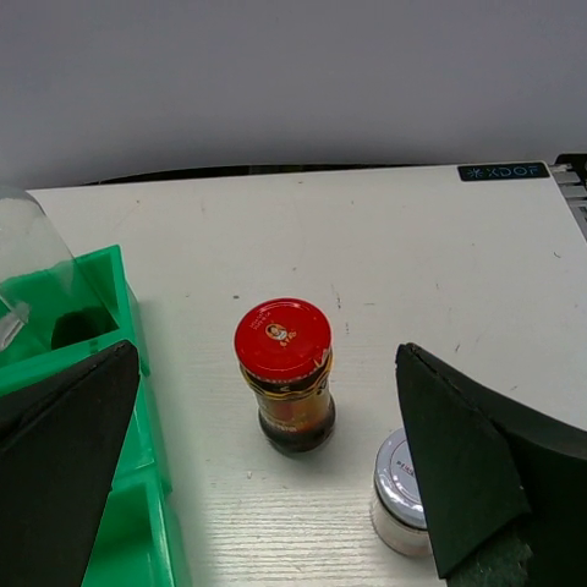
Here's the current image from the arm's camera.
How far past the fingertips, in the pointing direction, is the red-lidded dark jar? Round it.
Roughly 8 cm.
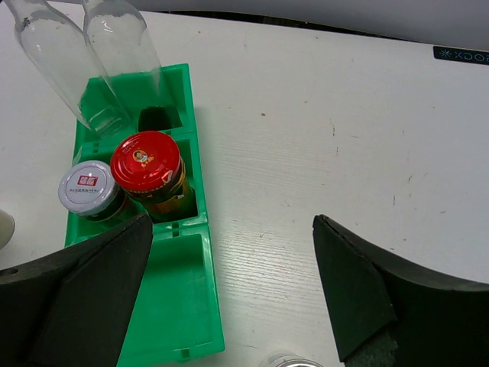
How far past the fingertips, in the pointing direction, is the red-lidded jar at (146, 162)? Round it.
Roughly 11 cm.
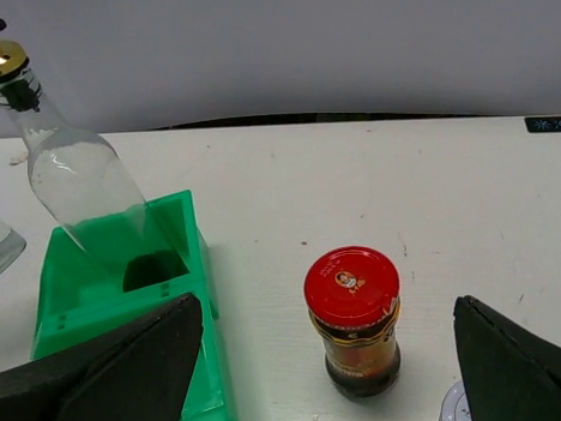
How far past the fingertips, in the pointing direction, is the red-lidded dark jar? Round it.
Roughly 8 cm.
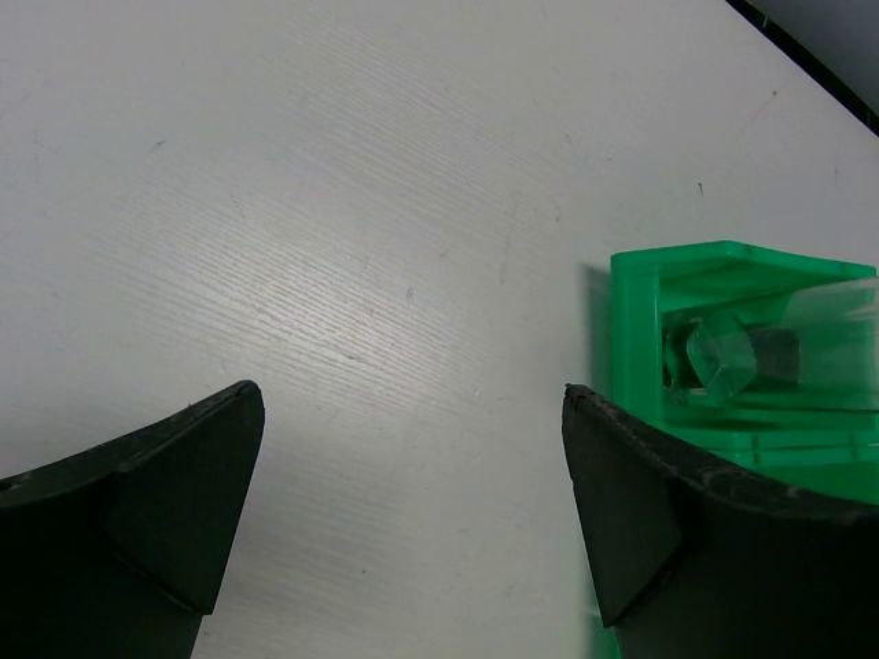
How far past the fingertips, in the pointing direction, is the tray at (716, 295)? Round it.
Roughly 19 cm.
